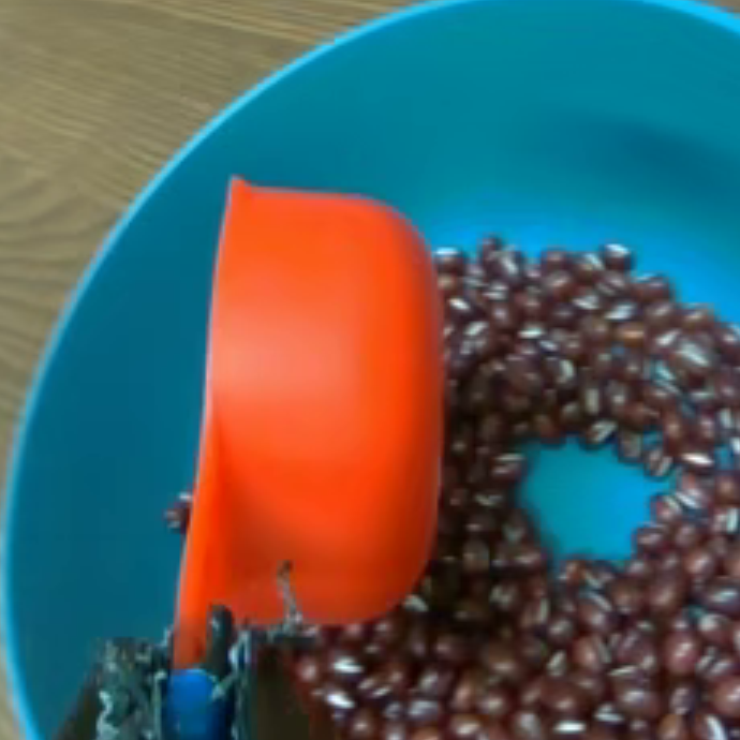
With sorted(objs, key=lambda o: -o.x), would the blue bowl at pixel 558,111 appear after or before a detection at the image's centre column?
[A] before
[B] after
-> A
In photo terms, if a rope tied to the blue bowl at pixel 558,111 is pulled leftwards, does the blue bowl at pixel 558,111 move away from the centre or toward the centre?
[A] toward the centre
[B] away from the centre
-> A
